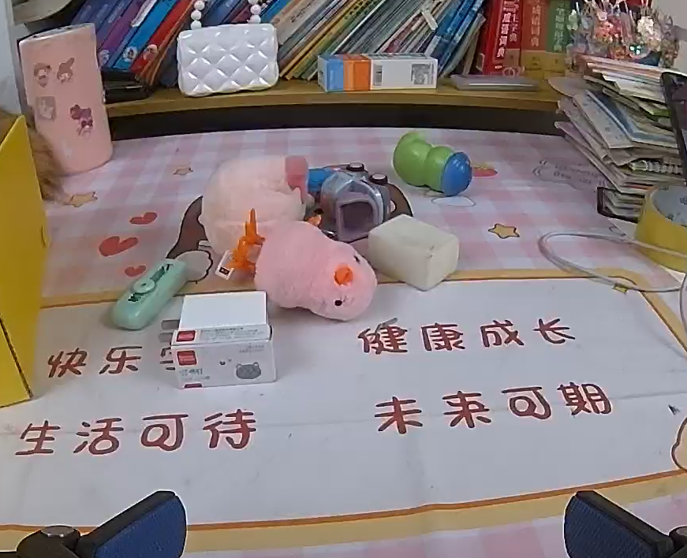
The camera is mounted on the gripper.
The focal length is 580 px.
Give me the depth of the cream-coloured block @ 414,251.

Maybe 40.2 centimeters.

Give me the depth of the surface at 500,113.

Maybe 76.6 centimeters.

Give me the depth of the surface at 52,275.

Maybe 42.9 centimeters.

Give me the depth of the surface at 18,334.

Maybe 30.8 centimeters.

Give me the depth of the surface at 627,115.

Maybe 55.2 centimeters.

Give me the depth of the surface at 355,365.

Maybe 34.0 centimeters.

